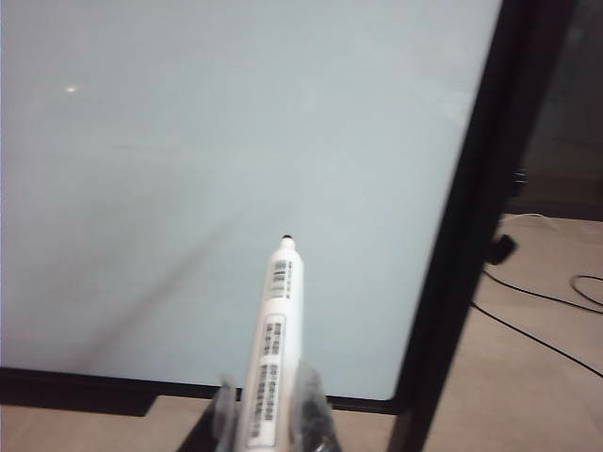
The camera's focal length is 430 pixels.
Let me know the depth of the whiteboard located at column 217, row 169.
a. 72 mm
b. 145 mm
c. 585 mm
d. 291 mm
d
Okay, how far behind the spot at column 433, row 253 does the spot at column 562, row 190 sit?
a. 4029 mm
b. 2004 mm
b
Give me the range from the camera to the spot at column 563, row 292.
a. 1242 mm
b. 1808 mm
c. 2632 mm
b
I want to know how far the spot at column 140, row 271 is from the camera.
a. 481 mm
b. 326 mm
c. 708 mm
b
